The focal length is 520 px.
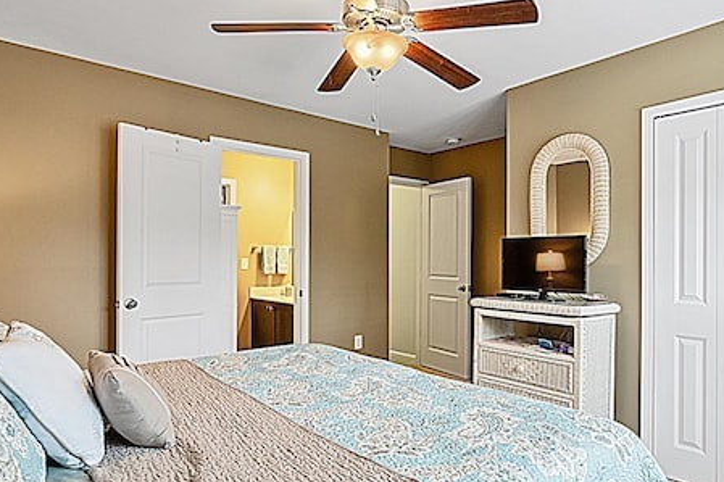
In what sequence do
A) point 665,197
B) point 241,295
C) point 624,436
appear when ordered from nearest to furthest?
point 624,436 < point 665,197 < point 241,295

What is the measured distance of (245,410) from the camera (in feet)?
5.56

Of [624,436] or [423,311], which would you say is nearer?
[624,436]

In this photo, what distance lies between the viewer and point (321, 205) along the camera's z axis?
4.86 m

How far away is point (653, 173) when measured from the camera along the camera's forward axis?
309cm

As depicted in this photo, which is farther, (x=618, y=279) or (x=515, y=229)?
(x=515, y=229)

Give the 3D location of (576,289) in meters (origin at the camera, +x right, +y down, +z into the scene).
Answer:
(1.35, 0.31, 3.25)

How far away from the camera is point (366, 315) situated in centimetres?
516

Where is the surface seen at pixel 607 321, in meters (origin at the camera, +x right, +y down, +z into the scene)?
(1.50, 0.49, 3.14)

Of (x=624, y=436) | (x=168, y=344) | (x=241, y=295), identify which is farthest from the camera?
(x=241, y=295)

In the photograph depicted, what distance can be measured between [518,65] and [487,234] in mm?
2427

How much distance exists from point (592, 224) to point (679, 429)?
1324 mm

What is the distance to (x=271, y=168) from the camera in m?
6.14

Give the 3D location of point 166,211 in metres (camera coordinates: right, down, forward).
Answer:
(-1.35, -0.20, 3.71)

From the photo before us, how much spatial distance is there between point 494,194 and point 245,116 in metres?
2.71

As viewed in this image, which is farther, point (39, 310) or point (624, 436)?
point (39, 310)

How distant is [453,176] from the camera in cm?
608

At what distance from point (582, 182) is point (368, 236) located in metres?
2.21

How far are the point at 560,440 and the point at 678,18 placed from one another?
255 cm

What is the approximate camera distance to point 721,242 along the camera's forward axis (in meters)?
2.79

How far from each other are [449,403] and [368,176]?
12.1 ft

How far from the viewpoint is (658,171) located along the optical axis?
10.1ft

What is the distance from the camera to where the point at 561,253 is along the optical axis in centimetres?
337
